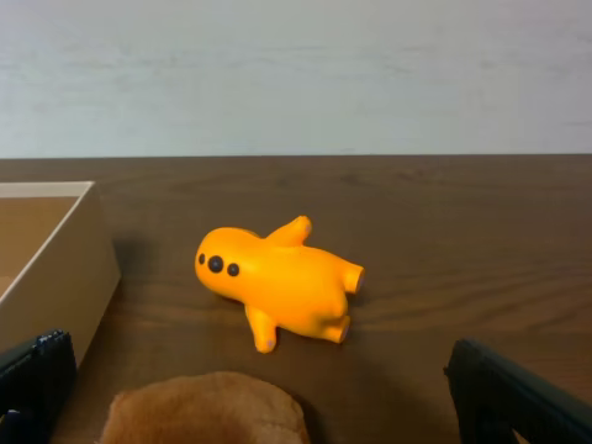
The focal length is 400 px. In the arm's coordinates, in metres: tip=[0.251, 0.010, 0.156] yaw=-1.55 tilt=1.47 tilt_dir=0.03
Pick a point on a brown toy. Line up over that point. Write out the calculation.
Brown toy: pixel (218, 407)
Spot straight below the gripper: below the image
Offset right in the image ≈ -0.025 m
Offset up in the image ≈ 0.047 m
Image right, in the arm's axes = (cos(yaw), sin(yaw)) = (cos(-1.55), sin(-1.55)) = (0.021, -1.000)
Image up, in the arm's axes = (-sin(yaw), cos(yaw)) = (1.000, 0.021)
Move = offset right × image right + offset up × image up = -0.025 × (0.021, -1.000) + 0.047 × (1.000, 0.021) = (0.046, 0.026) m
New position = tip + move = (0.251, 0.010) + (0.046, 0.026) = (0.297, 0.036) m
Length of the move = √(0.046² + 0.026²) = 0.053 m
Lined up before the move (within 0.02 m)? 0.053 ≥ 0.02, so no
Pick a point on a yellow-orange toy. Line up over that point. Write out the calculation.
Yellow-orange toy: pixel (290, 279)
Spot straight below the gripper: below the image
Offset right in the image ≈ 0.013 m
Offset up in the image ≈ 0.164 m
Image right, in the arm's axes = (cos(yaw), sin(yaw)) = (cos(-1.55), sin(-1.55)) = (0.021, -1.000)
Image up, in the arm's axes = (-sin(yaw), cos(yaw)) = (1.000, 0.021)
Move = offset right × image right + offset up × image up = 0.013 × (0.021, -1.000) + 0.164 × (1.000, 0.021) = (0.164, -0.010) m
New position = tip + move = (0.251, 0.010) + (0.164, -0.010) = (0.415, 0.000) m
Length of the move = √(0.164² + (-0.010)²) = 0.164 m
Lined up before the move (within 0.02 m)? 0.164 ≥ 0.02, so no
